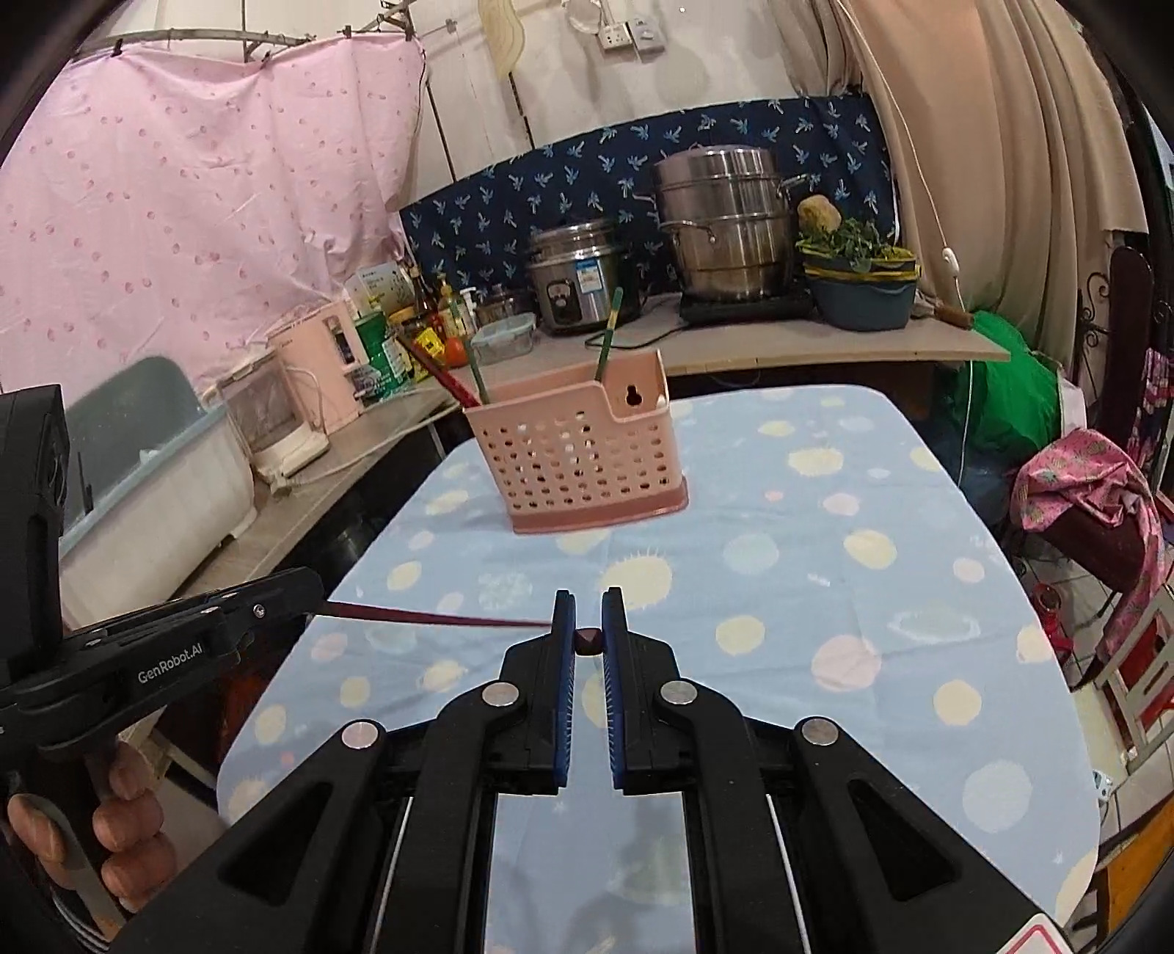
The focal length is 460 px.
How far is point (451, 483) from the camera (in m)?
0.628
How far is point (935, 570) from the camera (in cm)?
27.8
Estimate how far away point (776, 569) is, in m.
0.336
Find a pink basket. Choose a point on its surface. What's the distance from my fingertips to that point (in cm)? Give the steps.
Where the fingertips would meet: pixel (594, 618), depth ≈ 12.9 cm
Pink basket: pixel (577, 452), depth ≈ 41.4 cm
Ahead = object depth - fingertip depth = 41.4 - 12.9 = 28.5 cm
Right of the fingertips ≈ -1.3 cm
Down from the fingertips ≈ -7.3 cm
Straight-line distance = sqrt(ahead^2 + right^2 + down^2) = sqrt(28.5^2 + (-1.3)^2 + (-7.3)^2) = 29.4 cm
